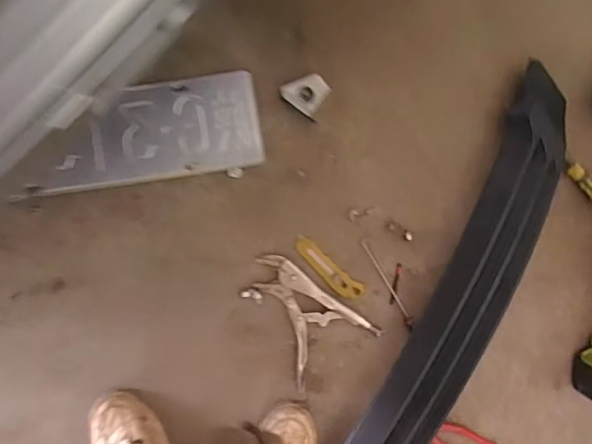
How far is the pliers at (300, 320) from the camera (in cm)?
77.1
